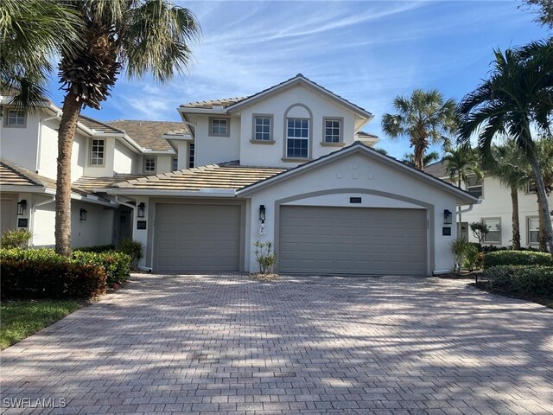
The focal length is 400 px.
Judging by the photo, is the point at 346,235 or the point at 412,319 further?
the point at 346,235

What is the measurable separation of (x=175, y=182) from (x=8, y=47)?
7.34 m

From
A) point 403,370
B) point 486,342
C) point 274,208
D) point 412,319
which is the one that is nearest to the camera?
point 403,370

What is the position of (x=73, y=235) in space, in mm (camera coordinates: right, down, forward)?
(-8216, 1139, 16250)

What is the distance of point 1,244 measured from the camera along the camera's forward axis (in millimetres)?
12570

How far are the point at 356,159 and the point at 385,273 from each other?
3.98 meters

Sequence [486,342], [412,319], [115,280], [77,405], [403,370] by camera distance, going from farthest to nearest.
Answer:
[115,280], [412,319], [486,342], [403,370], [77,405]

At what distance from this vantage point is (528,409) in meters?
3.87

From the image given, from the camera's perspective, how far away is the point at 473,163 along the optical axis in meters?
22.9

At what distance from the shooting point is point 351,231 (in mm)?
13586

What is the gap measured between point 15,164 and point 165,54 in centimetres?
810

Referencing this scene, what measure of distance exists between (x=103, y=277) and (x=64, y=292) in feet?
2.61

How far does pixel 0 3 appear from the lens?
239 inches

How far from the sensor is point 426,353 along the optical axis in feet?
18.2

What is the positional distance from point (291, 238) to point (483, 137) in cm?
673

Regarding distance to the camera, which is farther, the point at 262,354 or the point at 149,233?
the point at 149,233

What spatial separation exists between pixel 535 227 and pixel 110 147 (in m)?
23.0

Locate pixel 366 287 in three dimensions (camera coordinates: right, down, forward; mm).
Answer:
(2485, 2200, 11031)

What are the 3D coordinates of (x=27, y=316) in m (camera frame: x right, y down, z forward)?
(-4.26, 1.87, 6.85)

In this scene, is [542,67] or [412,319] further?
[542,67]

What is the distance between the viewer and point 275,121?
16.9 meters

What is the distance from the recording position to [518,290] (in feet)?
32.3

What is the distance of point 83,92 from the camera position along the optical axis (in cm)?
980
